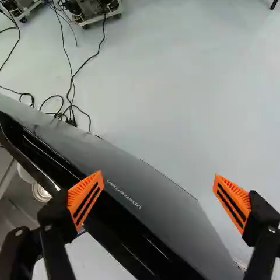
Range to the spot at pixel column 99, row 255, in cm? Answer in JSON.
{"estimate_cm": 90.8}
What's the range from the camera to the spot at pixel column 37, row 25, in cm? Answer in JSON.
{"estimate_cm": 171.6}
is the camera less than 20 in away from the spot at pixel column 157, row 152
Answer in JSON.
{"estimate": false}
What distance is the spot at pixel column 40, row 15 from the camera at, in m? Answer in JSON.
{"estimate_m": 1.748}
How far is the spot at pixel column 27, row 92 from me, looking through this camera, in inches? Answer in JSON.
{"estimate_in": 58.6}
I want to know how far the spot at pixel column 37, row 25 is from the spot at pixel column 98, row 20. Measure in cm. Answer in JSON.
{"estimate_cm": 80.1}
